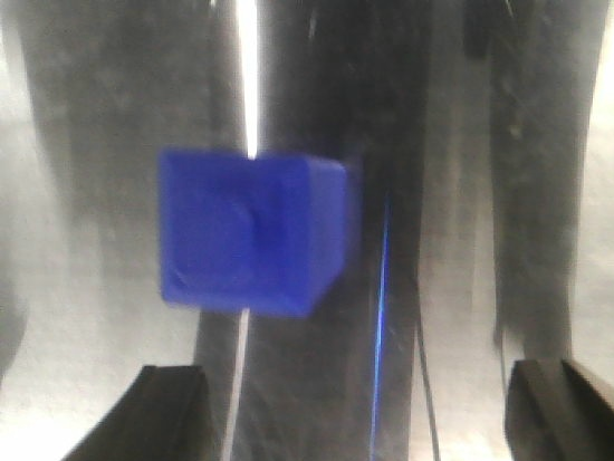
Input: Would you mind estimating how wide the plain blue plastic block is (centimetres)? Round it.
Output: 4 cm
